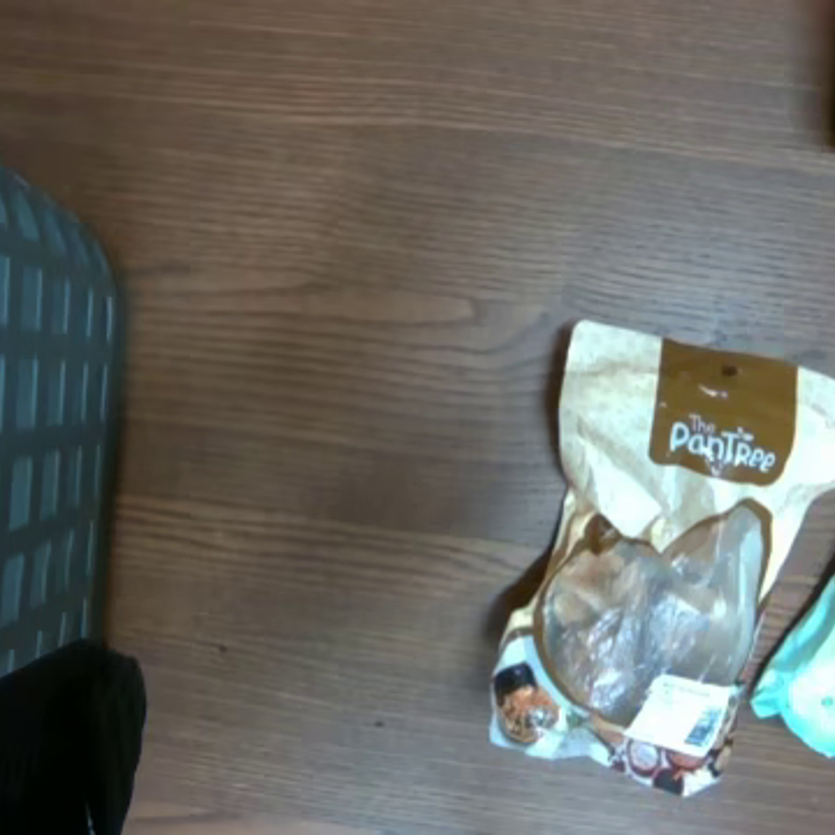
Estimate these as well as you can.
- Suppose two grippers wait at opposite side edges of the image. Which one, right or left, has the longer reach to the barcode near x=701, y=738? Answer in JSON.
- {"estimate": "left"}
- If the image were flipped top to bottom before planning, on which side, left or right, would the packet near x=706, y=432 appear? Answer in JSON.
- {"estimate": "right"}
